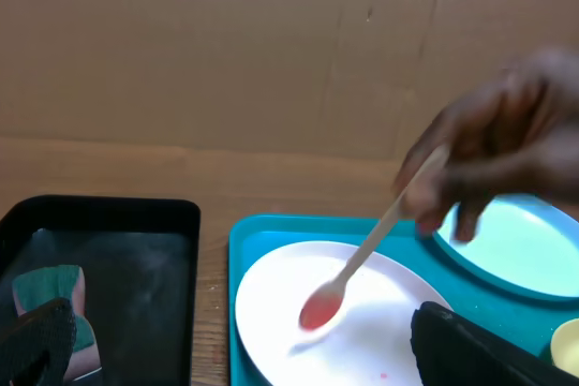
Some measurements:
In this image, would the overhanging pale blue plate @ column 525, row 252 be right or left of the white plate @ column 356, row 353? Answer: right
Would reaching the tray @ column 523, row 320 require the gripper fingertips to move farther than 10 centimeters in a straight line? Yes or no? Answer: yes
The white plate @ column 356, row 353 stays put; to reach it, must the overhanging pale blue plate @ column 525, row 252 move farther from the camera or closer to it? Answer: closer
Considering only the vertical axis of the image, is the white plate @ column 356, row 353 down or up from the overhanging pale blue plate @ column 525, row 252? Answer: down
